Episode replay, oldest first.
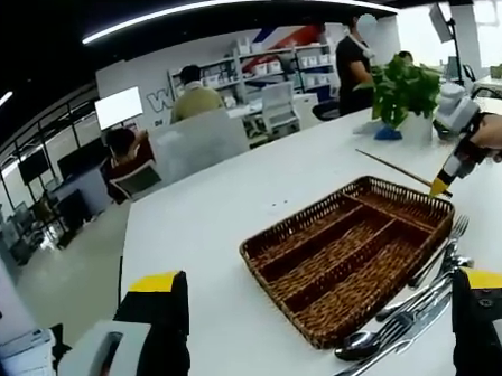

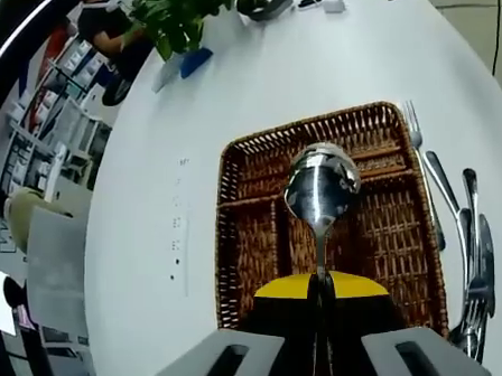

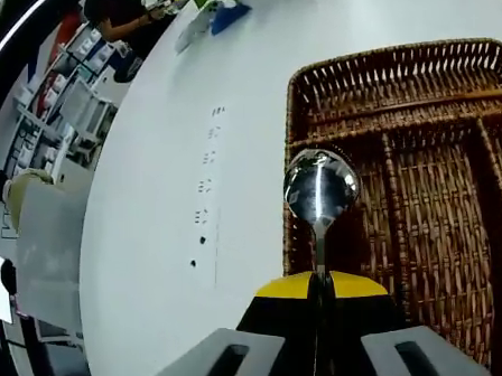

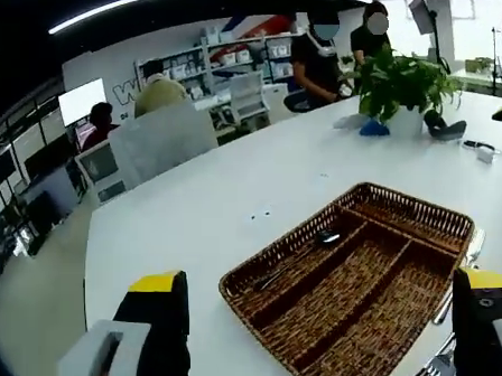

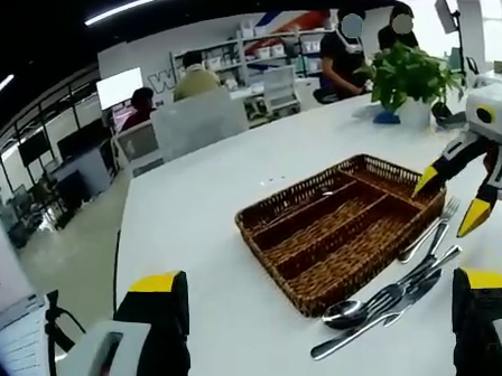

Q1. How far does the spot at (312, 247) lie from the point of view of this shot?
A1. 35.0 cm.

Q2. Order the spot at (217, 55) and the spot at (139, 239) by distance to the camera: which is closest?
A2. The spot at (139, 239).

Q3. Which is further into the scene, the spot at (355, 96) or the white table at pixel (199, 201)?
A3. The spot at (355, 96).

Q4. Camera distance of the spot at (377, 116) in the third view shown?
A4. 20.7 cm.

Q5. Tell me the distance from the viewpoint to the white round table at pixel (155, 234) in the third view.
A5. 35.3 cm.

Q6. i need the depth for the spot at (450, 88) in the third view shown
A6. 16.6 cm.

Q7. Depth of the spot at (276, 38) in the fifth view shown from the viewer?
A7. 475.0 cm.

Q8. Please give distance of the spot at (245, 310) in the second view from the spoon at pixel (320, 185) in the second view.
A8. 23.9 cm.

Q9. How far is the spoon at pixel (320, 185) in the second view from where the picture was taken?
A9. 13.0 cm.

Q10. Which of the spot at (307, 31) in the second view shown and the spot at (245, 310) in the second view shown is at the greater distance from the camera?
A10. The spot at (307, 31) in the second view shown.

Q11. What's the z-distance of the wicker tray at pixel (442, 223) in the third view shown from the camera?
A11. 14.3 cm.

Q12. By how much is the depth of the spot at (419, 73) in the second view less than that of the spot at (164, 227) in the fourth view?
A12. 32.9 cm.

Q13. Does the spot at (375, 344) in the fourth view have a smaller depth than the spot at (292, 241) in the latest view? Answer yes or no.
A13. Yes.

